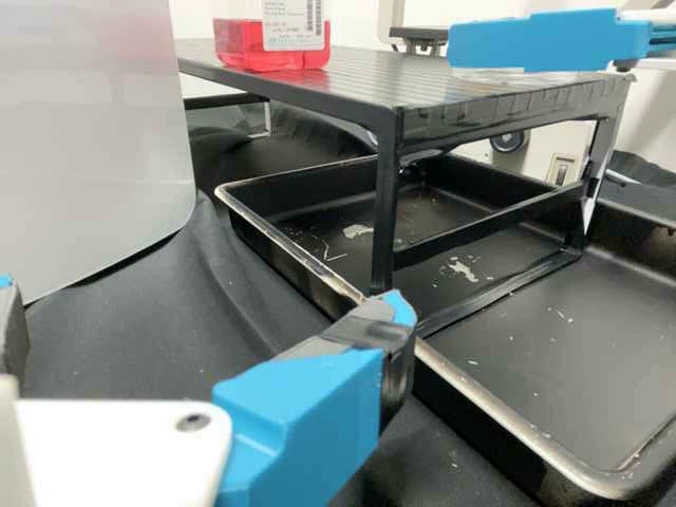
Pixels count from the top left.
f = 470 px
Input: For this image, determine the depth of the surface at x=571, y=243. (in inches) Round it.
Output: around 17 inches
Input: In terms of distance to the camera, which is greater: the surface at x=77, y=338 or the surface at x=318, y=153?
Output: the surface at x=318, y=153
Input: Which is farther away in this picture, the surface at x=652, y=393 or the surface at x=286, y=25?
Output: the surface at x=286, y=25
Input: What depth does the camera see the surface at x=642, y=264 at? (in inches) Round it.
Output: around 15 inches
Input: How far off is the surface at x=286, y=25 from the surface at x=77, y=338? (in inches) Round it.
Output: around 10 inches
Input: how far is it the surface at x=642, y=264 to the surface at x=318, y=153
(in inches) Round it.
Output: around 18 inches
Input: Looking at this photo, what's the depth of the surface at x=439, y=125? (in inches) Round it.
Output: around 10 inches
